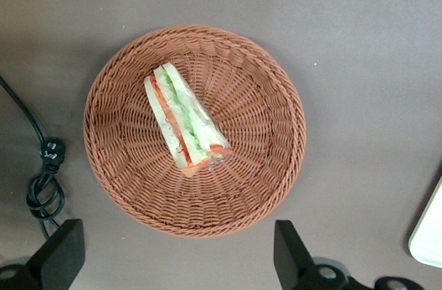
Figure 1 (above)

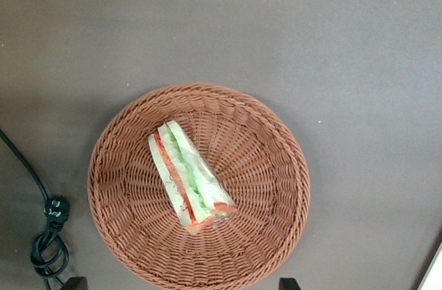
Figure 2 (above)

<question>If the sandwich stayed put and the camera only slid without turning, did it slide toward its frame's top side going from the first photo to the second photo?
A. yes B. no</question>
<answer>A.</answer>
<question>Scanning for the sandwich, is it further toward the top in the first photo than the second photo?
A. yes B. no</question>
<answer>A.</answer>
